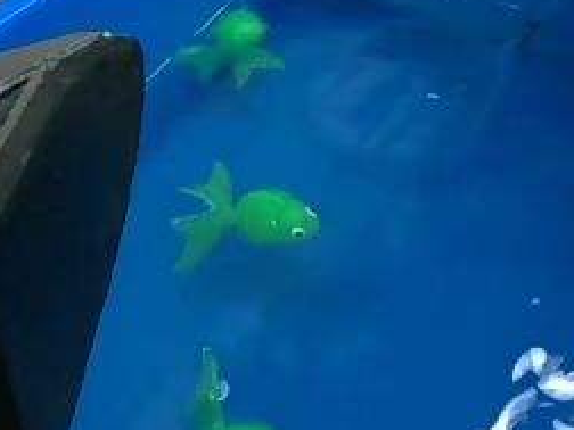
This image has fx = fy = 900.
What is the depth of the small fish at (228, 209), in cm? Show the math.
Actual span ≈ 3.5 cm
Edges: (171, 225), (288, 193)
Span in pixels = √((288 - 171)² + (225 - 193)²) = 121 px
Depth = focal length · actual span / span in pixels = 900 · 3.5 / 121 = 26.0 cm
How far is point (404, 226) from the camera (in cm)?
26.7
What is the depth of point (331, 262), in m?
0.25
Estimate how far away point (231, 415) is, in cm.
21.4
